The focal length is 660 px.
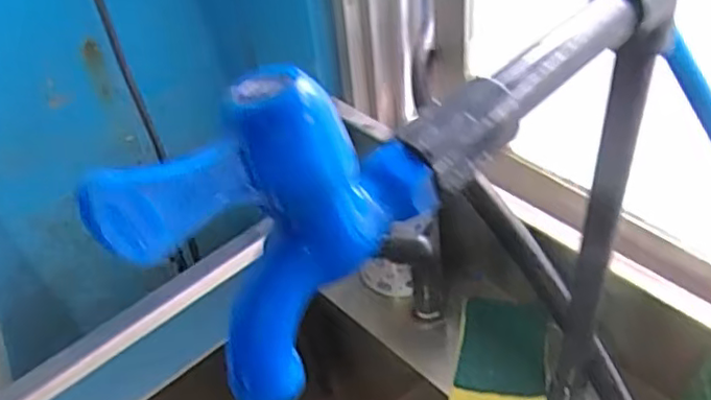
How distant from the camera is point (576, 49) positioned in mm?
233

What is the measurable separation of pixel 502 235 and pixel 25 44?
0.413 metres

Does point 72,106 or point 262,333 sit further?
point 72,106

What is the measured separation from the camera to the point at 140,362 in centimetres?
57.2

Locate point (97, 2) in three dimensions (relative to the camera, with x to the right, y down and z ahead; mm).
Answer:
(-209, -160, 558)

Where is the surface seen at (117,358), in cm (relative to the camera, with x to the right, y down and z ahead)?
(-20.2, 13.6, 57.7)

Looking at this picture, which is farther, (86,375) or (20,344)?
(20,344)

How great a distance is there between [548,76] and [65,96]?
1.698ft

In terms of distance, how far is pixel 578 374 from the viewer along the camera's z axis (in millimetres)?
460

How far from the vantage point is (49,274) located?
28.61 inches

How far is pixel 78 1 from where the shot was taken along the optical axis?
1.789 ft

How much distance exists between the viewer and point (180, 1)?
80.8 cm

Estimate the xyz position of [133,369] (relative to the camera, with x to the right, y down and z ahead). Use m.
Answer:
(-0.186, 0.143, 0.567)

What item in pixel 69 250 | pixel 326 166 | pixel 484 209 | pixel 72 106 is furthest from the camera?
pixel 69 250

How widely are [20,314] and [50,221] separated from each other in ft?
0.383

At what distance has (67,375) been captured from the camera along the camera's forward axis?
0.567 meters

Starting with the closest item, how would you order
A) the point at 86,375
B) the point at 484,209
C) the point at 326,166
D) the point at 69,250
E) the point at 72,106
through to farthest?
the point at 326,166, the point at 484,209, the point at 86,375, the point at 72,106, the point at 69,250

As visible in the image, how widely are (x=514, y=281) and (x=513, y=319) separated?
60mm

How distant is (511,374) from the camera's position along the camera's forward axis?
498 millimetres

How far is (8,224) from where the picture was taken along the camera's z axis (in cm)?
67.5

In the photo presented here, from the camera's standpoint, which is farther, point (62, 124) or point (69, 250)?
point (69, 250)

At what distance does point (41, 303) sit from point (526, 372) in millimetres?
528

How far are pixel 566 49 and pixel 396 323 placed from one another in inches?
16.59
